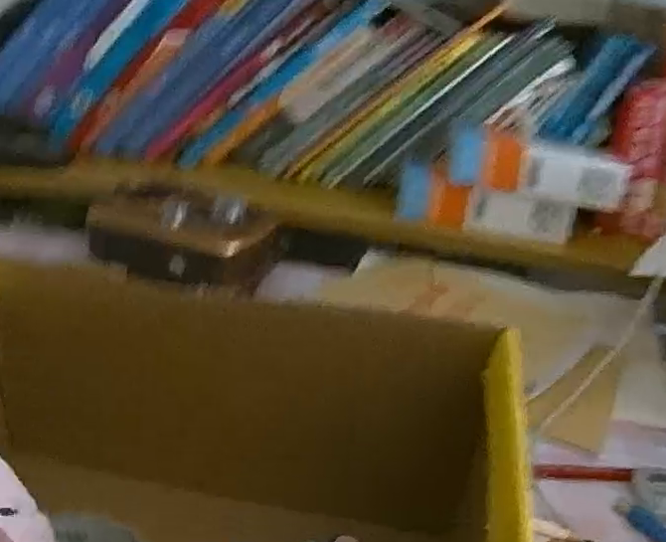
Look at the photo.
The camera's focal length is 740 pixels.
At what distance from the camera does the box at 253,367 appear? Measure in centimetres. 31.6
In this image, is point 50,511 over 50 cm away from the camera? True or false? false
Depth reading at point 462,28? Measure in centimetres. 60.3
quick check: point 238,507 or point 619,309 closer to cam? point 238,507
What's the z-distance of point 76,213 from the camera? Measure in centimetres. 64.3
